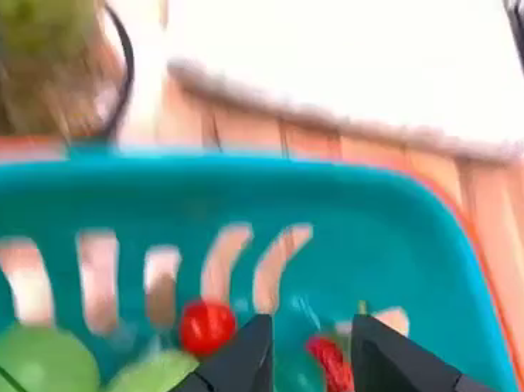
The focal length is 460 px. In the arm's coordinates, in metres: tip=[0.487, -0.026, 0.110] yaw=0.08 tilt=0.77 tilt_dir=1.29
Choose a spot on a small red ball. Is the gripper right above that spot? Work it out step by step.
Small red ball: pixel (207, 320)
Spot straight below the gripper: (216, 384)
Gap right in the picture ≈ -0.011 m
Gap up in the picture ≈ 0.025 m
Picture right, in the arm's axes = (cos(yaw), sin(yaw)) = (cos(0.08), sin(0.08)) = (0.997, 0.080)
Picture up, in the arm's axes = (-sin(yaw), cos(yaw)) = (-0.080, 0.997)
Move = gap right × picture right + gap up × picture up = -0.011 × (0.997, 0.080) + 0.025 × (-0.080, 0.997) = (-0.013, 0.024) m
Target = tip + move = (0.487, -0.026) + (-0.013, 0.024) = (0.474, -0.002) m
Distance to move = √((-0.013)² + 0.024²) = 0.027 m
Lined up (within 0.02 m)? 0.027 ≥ 0.02, so no
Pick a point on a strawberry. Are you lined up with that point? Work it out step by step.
Strawberry: pixel (323, 348)
Spot straight below the gripper: (216, 384)
Gap right in the picture ≈ 0.040 m
Gap up in the picture ≈ 0.014 m
Picture right, in the arm's axes = (cos(yaw), sin(yaw)) = (cos(0.08), sin(0.08)) = (0.997, 0.080)
Picture up, in the arm's axes = (-sin(yaw), cos(yaw)) = (-0.080, 0.997)
Move = gap right × picture right + gap up × picture up = 0.040 × (0.997, 0.080) + 0.014 × (-0.080, 0.997) = (0.039, 0.017) m
Target = tip + move = (0.487, -0.026) + (0.039, 0.017) = (0.526, -0.009) m
Distance to move = √(0.039² + 0.017²) = 0.043 m
Lined up (within 0.02 m)? 0.043 ≥ 0.02, so no
